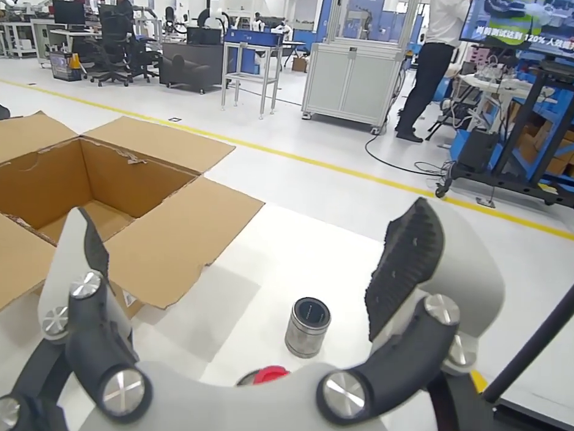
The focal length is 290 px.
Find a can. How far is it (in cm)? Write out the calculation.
Position in the image: (309, 319)
Edges: (299, 356), (315, 298)
Apparent span = √((315 - 299)² + (356 - 298)²) = 60 px
True span ≈ 8.1 cm
Depth = focal length · true span / apparent span = 290 · 8.1 / 60 = 39.1 cm
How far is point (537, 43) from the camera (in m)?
1.679
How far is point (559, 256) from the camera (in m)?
1.619
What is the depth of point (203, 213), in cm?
40.3
